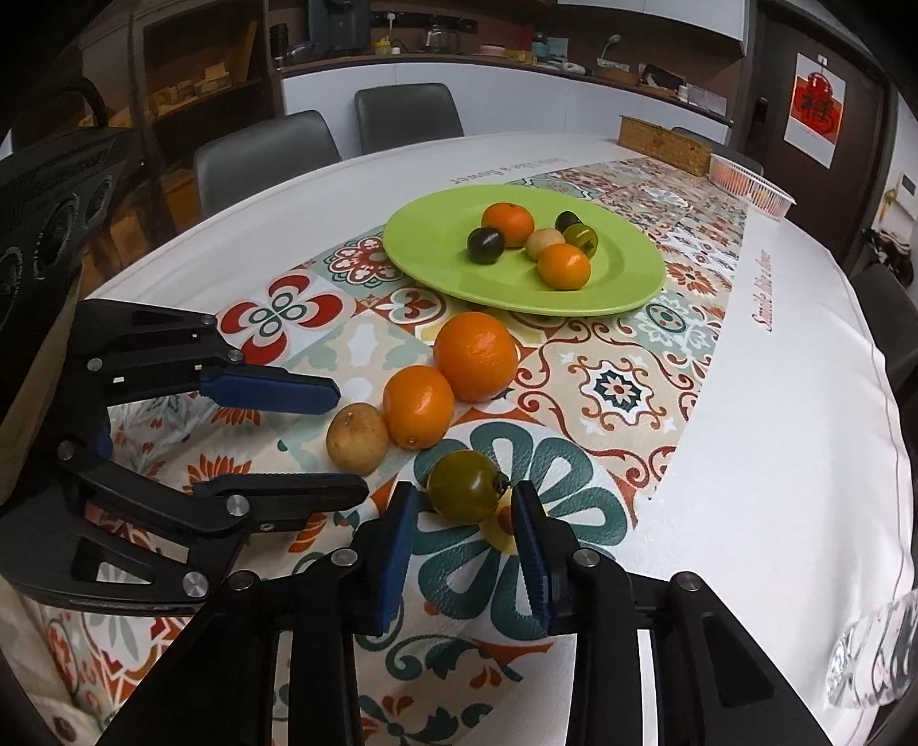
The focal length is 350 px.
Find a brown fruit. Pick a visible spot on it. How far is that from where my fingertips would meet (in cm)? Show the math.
Where the fingertips would meet: at (467, 492), depth ≈ 12.9 cm
Brown fruit: at (357, 439), depth ≈ 13.0 cm
Ahead = object depth - fingertip depth = 13.0 - 12.9 = 0.1 cm
Right of the fingertips ≈ -4.2 cm
Down from the fingertips ≈ -1.9 cm
Straight-line distance = sqrt(ahead^2 + right^2 + down^2) = sqrt(0.1^2 + (-4.2)^2 + (-1.9)^2) = 4.6 cm
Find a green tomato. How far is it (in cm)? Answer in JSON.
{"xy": [463, 486], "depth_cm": 11.9}
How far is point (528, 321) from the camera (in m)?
0.21
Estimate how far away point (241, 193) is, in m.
0.63
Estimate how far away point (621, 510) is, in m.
0.14
